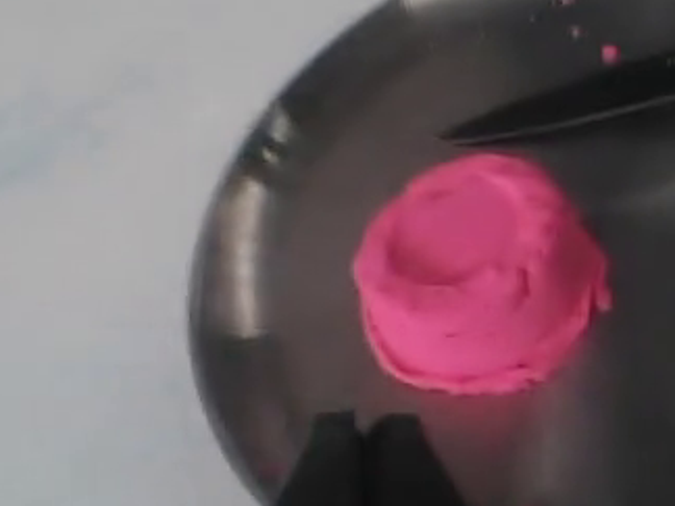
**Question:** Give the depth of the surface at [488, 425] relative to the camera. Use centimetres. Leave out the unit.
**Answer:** 27

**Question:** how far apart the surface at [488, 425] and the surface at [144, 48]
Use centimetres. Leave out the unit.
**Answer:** 26

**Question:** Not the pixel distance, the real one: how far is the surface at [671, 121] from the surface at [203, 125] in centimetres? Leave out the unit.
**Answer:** 18

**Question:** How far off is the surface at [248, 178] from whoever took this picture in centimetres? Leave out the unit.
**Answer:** 35

